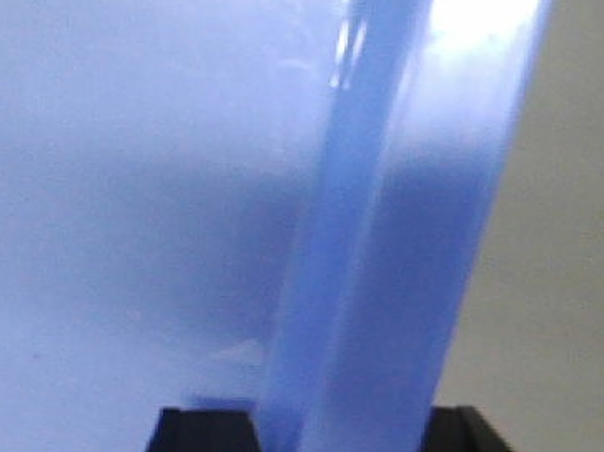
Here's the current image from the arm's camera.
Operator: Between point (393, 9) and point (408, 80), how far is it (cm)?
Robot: 4.0
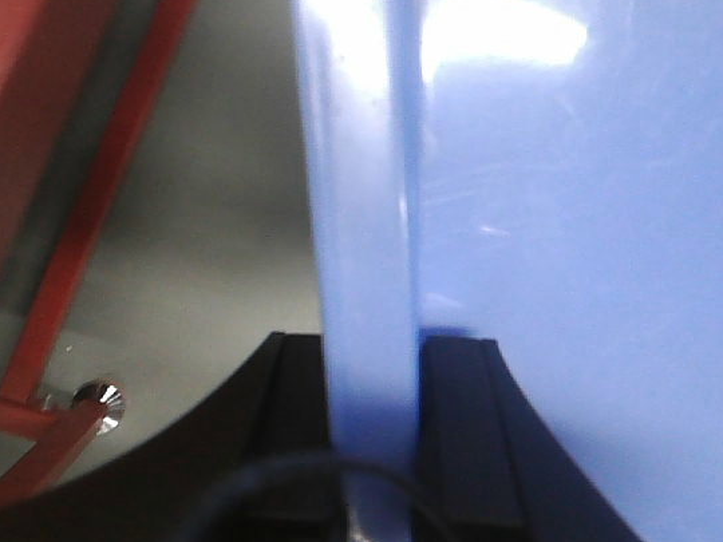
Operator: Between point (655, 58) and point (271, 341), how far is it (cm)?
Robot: 8.1
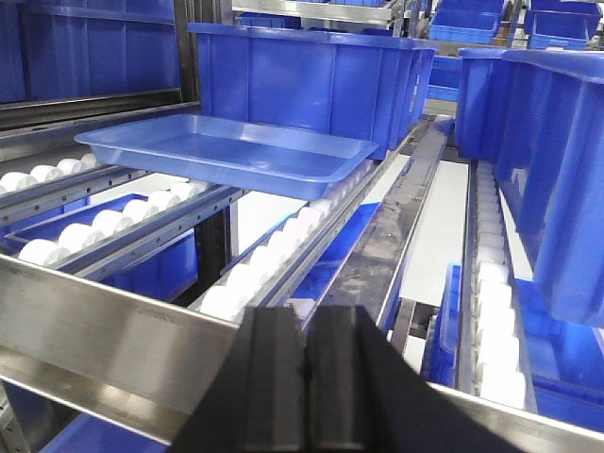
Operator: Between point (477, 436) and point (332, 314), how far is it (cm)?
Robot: 4.4
